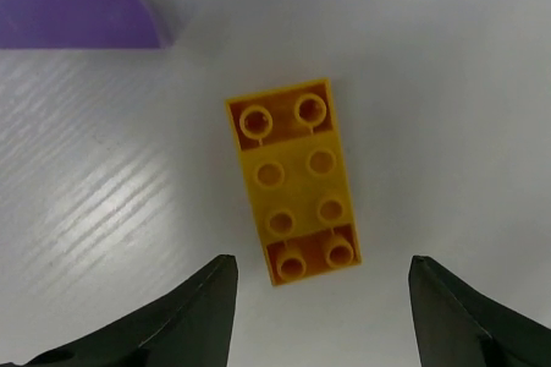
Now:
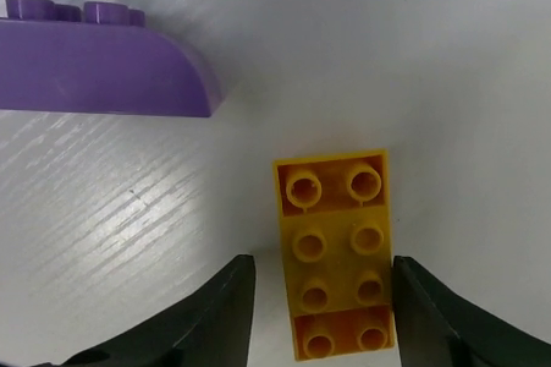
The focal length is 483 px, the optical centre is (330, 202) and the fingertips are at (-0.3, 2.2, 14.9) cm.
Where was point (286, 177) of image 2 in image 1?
[239, 114]
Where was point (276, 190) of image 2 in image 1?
[231, 126]
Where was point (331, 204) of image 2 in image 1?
[284, 135]
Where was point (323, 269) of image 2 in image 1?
[285, 195]
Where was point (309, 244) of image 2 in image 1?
[268, 173]
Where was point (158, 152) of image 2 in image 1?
[117, 98]
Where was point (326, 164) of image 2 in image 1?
[275, 99]
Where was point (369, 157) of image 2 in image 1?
[313, 86]
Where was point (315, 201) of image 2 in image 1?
[268, 131]
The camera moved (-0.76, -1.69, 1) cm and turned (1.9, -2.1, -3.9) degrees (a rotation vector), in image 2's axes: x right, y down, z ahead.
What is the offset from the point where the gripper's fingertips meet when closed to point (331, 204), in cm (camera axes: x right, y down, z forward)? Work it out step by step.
Match in image 1: (284, 135)
Lens distortion: small
Corrected for the turn = (284, 135) rotated by (-1.9, 2.1, 3.9) degrees = (306, 149)
Disparity in y = 149 - 204 = -55 px
Pixels from centre = 149 - 202 = -53 px
Depth = (focal length * move down - pixels from centre * move ahead) / disparity = (483 * (-1.69) - (-53) * 1) / (-55) = (-816.27 - (-53)) / (-55) = -763.27 / (-55) = 13.9 cm
Right of the camera = (x - centre x) * depth / focal length = (331 - 330) * 13.9 / 483 = 0.0 cm
Down from the camera = (y - centre y) * depth / focal length = (204 - 202) * 13.9 / 483 = 0.1 cm
Offset = (right, down, depth) - fingertips = (0.0, 0.1, 13.9) - (-0.3, 2.2, 14.9) = (0.3, -2.1, -1.0) cm
If I closed now, would that point be between the fingertips? no
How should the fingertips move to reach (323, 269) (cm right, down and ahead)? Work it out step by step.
Match in image 1: (285, 195)
Lens distortion: small
Corrected for the turn = (285, 195) rotated by (-1.9, 2.1, 3.9) degrees = (303, 209)
Disparity in y = 209 - 269 = -60 px
Pixels from centre = 209 - 202 = 7 px
Depth = (focal length * move down - pixels from centre * move ahead) / disparity = (483 * (-1.69) - 7 * 1) / (-60) = (-816.27 - 7) / (-60) = -823.27 / (-60) = 13.7 cm
Right of the camera = (x - centre x) * depth / focal length = (323 - 330) * 13.7 / 483 = -0.2 cm
Down from the camera = (y - centre y) * depth / focal length = (269 - 202) * 13.7 / 483 = 1.9 cm
Offset = (right, down, depth) - fingertips = (-0.2, 1.9, 13.7) - (-0.3, 2.2, 14.9) = (0.1, -0.3, -1.2) cm
If I closed now, would that point be between the fingertips? maybe
